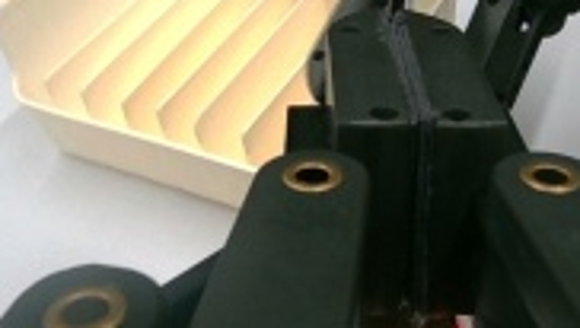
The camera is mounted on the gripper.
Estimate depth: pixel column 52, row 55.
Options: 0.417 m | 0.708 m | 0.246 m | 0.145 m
0.417 m

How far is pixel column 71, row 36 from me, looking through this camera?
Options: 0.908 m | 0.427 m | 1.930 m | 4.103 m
0.427 m

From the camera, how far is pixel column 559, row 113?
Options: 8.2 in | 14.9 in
14.9 in

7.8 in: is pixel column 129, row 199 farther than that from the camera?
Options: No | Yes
Yes

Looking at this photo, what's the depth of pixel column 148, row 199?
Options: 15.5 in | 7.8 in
15.5 in

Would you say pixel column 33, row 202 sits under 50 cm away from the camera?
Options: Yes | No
Yes

